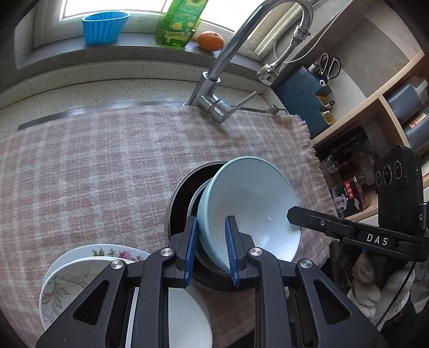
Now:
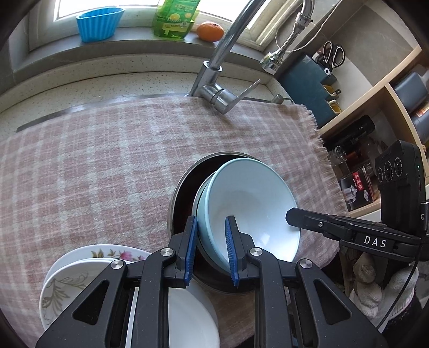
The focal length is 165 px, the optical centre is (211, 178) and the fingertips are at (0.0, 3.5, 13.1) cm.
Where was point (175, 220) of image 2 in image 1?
[172, 223]
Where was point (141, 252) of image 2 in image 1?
[140, 252]
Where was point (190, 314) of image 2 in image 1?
[185, 314]
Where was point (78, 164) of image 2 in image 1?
[80, 167]
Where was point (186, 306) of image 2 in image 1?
[182, 306]
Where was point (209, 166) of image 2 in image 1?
[204, 174]
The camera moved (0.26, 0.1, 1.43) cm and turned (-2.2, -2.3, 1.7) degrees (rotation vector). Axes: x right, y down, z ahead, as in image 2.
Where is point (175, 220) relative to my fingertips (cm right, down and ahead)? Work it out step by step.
Same point in image 1: (172, 223)
Lens distortion: small
Without the rotation = (172, 223) rotated by (2.2, 2.3, -1.7) degrees = (181, 217)
Disparity in x = 181 - 175 = 6 px, too small to triangulate
Estimated depth ≈ 13.1 cm
Right of the camera ≈ -3.0 cm
Down from the camera ≈ 3.5 cm
From the fingertips = (right, down, depth) - fingertips = (-3.0, 3.5, 13.1) - (0.0, 3.5, 13.1) = (-3.0, 0.0, 0.0) cm
Would closing now pinch that exact spot? maybe
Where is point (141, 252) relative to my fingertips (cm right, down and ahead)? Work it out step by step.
Same point in image 1: (140, 252)
Lens distortion: large, but it mostly cancels out here
Without the rotation = (140, 252) rotated by (2.2, 2.3, -1.7) degrees = (151, 245)
Disparity in x = 151 - 141 = 10 px
Pixels from centre = 151 - 211 = -60 px
Depth = (focal length × move right - pixels from centre × move ahead) / disparity = (165 × 0.26 - (-60) × 1.43) / 10 = (42.9 - (-85.8)) / 10 = 128.7 / 10 = 12.9 cm
Right of the camera ≈ -6.3 cm
Down from the camera ≈ 6.7 cm
From the fingertips = (right, down, depth) - fingertips = (-6.3, 6.7, 12.9) - (0.0, 3.5, 13.1) = (-6.3, 3.2, -0.2) cm
Would closing now pinch that exact spot? no
